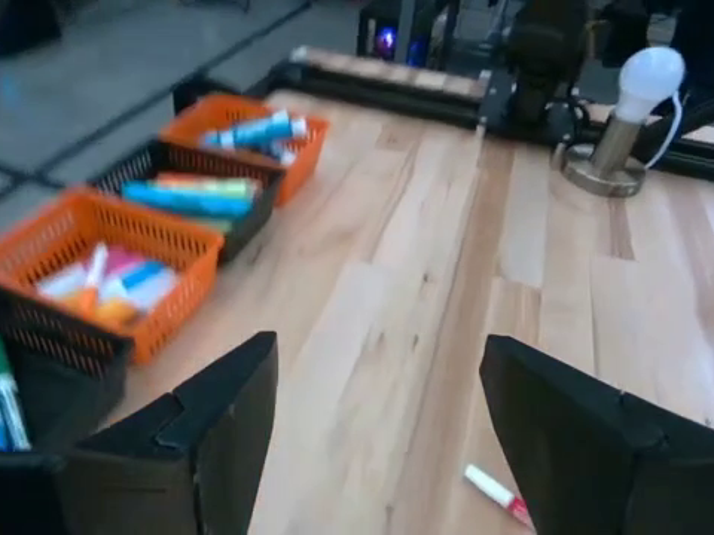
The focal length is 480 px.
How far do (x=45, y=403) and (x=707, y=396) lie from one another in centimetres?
47.9

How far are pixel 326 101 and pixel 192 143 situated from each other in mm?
288

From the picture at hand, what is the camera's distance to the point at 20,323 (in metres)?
0.326

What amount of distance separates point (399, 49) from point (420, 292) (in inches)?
72.14

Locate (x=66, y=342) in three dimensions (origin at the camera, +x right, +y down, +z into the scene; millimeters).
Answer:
(-198, 51, 318)

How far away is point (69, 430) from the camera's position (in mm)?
262

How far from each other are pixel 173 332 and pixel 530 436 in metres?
0.324

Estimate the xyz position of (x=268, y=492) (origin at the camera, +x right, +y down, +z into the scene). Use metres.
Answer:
(-0.054, 0.136, 0.286)

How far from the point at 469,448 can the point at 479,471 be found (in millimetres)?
18

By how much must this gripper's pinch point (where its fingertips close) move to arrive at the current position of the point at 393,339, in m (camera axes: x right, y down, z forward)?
(0.023, 0.037, 0.275)

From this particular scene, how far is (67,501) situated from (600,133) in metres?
0.728

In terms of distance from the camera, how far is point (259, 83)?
2.275 ft

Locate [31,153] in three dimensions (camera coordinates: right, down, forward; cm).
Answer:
(-147.5, -51.6, 211.7)

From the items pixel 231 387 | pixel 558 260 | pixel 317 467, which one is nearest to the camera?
pixel 231 387

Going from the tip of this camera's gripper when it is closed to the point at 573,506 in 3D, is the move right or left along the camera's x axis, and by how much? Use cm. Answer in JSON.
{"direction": "right", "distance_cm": 2.7}

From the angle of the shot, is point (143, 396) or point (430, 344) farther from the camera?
point (430, 344)

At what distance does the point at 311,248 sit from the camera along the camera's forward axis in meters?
0.460

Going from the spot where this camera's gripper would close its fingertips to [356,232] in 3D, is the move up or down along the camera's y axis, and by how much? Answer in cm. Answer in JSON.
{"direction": "up", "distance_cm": 5.5}

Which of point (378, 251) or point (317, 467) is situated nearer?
point (317, 467)

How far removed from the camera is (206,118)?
21.37 inches

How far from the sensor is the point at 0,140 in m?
2.182

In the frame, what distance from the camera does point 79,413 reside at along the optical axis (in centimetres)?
26.5

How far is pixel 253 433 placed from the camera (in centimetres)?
8.4

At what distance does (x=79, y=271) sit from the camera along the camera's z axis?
0.387m

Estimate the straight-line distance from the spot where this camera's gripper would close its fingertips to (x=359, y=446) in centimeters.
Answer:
22.7

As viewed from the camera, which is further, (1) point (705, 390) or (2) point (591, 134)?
(2) point (591, 134)

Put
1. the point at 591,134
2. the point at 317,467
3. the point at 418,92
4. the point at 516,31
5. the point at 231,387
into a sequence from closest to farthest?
the point at 231,387, the point at 317,467, the point at 516,31, the point at 591,134, the point at 418,92
